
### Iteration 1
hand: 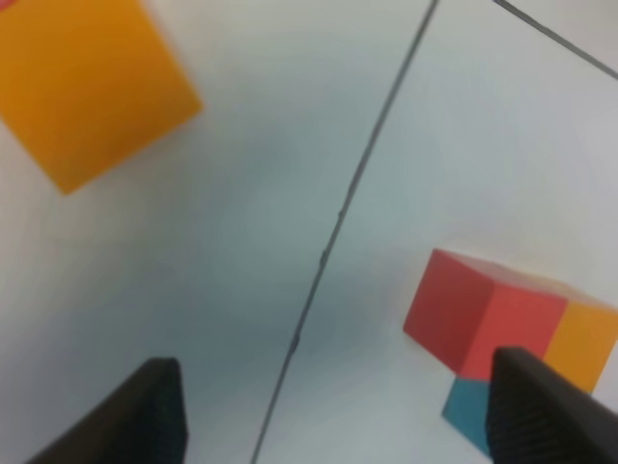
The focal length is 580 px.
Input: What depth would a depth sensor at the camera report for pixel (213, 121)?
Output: 0.189 m
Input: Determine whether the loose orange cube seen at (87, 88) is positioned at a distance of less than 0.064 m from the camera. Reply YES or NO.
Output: NO
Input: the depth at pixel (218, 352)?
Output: 0.215 m
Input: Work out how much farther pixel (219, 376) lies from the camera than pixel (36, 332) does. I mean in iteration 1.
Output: 0.033 m
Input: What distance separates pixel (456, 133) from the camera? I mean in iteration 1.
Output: 0.234 m

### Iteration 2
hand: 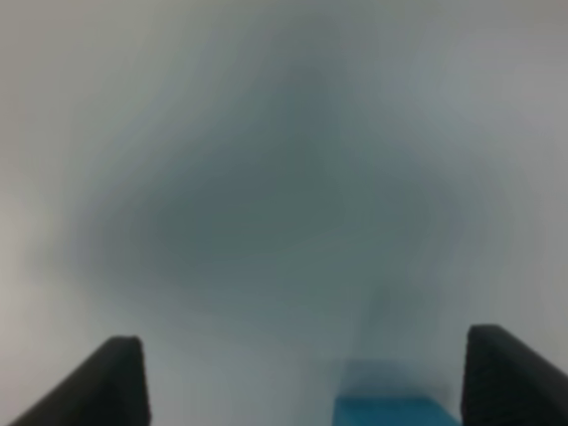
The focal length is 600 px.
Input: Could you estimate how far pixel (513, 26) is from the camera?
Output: 0.210 m
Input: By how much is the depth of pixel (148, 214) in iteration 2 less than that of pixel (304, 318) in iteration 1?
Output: 0.039 m
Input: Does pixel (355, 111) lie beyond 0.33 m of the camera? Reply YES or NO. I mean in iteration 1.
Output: NO
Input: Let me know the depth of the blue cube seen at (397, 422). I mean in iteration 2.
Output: 0.206 m
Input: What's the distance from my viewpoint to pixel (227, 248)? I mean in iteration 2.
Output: 0.195 m
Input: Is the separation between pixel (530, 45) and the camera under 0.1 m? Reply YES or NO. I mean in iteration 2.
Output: NO
